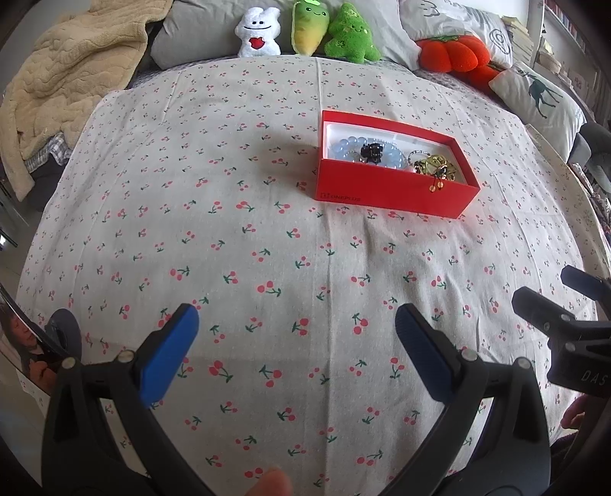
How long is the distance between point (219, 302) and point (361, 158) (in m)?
0.191

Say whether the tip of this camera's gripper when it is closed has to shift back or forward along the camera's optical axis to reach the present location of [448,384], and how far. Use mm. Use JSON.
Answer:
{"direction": "back", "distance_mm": 76}

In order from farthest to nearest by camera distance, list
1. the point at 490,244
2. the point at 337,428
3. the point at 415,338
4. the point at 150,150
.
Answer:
the point at 150,150
the point at 490,244
the point at 337,428
the point at 415,338

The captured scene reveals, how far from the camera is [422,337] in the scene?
0.254ft

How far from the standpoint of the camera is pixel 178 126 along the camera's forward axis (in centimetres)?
31.8

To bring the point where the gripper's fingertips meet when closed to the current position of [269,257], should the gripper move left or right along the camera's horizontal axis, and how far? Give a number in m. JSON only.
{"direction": "left", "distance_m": 0.021}

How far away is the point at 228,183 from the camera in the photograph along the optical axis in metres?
0.242

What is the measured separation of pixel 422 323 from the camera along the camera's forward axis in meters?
0.083

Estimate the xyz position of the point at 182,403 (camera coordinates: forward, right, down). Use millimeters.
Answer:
(126, -82, 118)

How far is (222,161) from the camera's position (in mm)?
265

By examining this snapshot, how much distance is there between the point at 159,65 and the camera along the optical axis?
526 mm

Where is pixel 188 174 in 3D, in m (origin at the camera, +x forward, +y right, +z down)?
(0.252, -0.127, -0.079)

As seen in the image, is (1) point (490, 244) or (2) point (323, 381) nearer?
(2) point (323, 381)

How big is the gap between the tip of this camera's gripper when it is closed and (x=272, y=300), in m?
0.052

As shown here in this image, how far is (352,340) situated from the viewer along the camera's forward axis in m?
0.160

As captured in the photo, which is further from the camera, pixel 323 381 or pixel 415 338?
pixel 323 381

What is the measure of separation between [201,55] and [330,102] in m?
0.518

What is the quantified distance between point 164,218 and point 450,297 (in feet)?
0.961

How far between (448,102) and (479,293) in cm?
44.2

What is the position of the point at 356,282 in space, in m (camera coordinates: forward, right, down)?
(0.190, 0.051, 0.035)

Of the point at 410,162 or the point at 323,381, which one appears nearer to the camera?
the point at 323,381

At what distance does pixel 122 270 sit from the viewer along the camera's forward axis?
0.186 meters

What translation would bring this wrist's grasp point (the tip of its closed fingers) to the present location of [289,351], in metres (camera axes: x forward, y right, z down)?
(0.025, -0.004, 0.044)

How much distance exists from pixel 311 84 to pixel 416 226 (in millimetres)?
321

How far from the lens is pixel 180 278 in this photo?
0.183 metres

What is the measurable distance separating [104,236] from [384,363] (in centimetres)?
30.9

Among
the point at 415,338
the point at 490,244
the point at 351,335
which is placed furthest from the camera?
the point at 490,244
